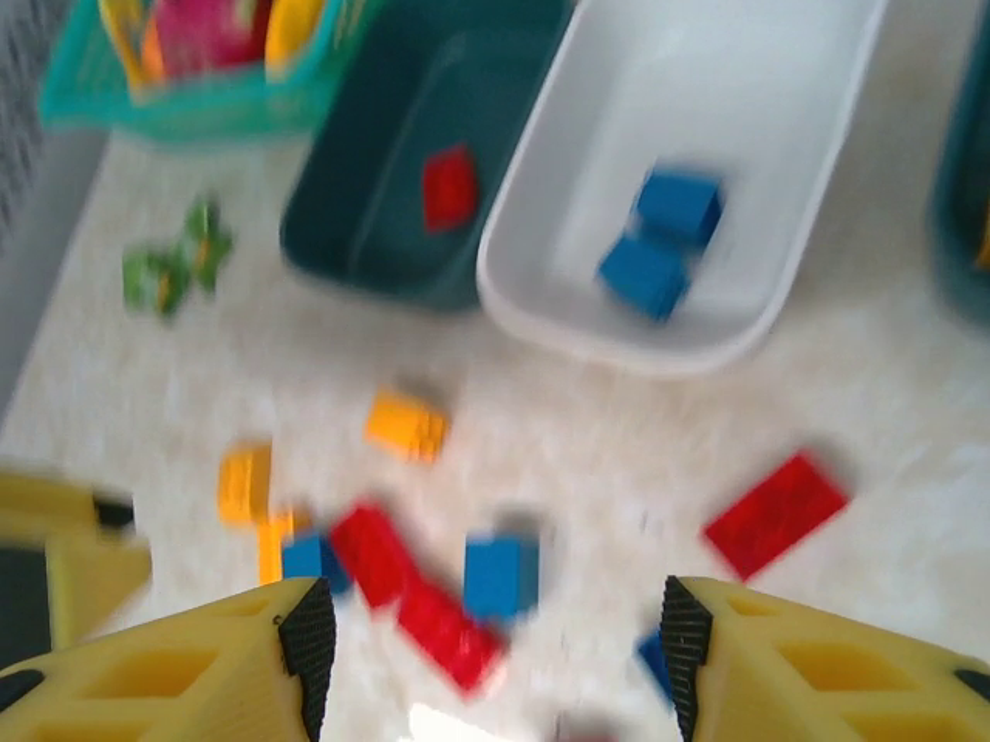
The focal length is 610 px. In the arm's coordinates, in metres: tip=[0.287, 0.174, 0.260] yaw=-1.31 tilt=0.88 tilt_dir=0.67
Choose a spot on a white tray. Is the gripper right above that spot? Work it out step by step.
White tray: at (727, 95)
Where the gripper would land: (711, 590)
Error right in the picture ≈ 0.046 m
Error up in the picture ≈ 0.287 m
Picture right, in the arm's axes = (cos(yaw), sin(yaw)) = (cos(-1.31), sin(-1.31)) = (0.258, -0.966)
Picture up, in the arm's axes = (-sin(yaw), cos(yaw)) = (0.966, 0.258)
Move = error right × picture right + error up × picture up = 0.046 × (0.258, -0.966) + 0.287 × (0.966, 0.258) = (0.289, 0.030) m
Target = tip + move = (0.287, 0.174) + (0.289, 0.030) = (0.576, 0.204) m
Length of the move = √(0.289² + 0.030²) = 0.291 m
Lined up (within 0.02 m)? 0.291 ≥ 0.02, so no
